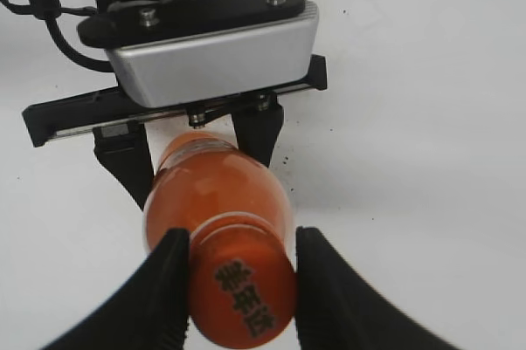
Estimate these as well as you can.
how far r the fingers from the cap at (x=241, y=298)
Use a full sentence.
The Euclidean distance from the gripper fingertips to the cap at (x=241, y=298) is 1.3 cm.
